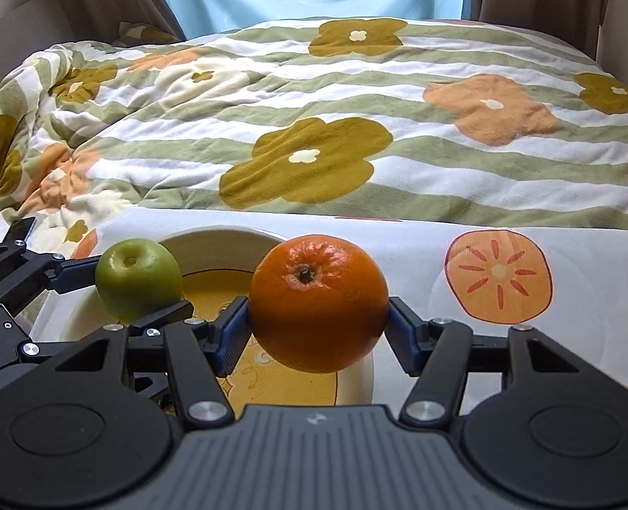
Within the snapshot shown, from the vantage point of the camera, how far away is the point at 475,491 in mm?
41

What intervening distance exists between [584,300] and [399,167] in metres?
0.39

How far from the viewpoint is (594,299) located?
21.2cm

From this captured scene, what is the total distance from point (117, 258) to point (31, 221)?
2.267ft

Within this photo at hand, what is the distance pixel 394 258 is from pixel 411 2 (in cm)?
135.0

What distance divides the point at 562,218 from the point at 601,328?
0.34 meters

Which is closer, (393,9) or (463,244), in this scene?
(463,244)

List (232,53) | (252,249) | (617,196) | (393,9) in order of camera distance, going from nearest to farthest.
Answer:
(252,249)
(617,196)
(232,53)
(393,9)

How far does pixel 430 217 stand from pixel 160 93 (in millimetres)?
760

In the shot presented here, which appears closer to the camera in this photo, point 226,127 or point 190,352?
point 190,352

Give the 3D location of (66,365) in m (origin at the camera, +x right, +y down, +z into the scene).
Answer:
(-0.057, 0.028, 0.070)

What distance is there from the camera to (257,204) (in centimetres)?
57.4

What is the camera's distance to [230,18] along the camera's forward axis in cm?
126.7

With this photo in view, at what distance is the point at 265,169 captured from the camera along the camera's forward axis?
0.61 m

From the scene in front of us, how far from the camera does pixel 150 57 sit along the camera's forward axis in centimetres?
96.5

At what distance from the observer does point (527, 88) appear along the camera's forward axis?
691mm

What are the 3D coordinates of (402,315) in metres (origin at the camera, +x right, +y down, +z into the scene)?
(0.029, 0.021, 0.121)

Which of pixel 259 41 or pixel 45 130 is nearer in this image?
pixel 45 130

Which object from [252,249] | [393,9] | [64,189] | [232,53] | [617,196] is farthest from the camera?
[393,9]

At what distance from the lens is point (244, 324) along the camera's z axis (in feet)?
0.41

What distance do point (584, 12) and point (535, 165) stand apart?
3.138 ft

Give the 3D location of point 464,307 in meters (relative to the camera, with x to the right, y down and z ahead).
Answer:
(0.099, 0.036, 0.229)

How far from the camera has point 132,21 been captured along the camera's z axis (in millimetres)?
1231
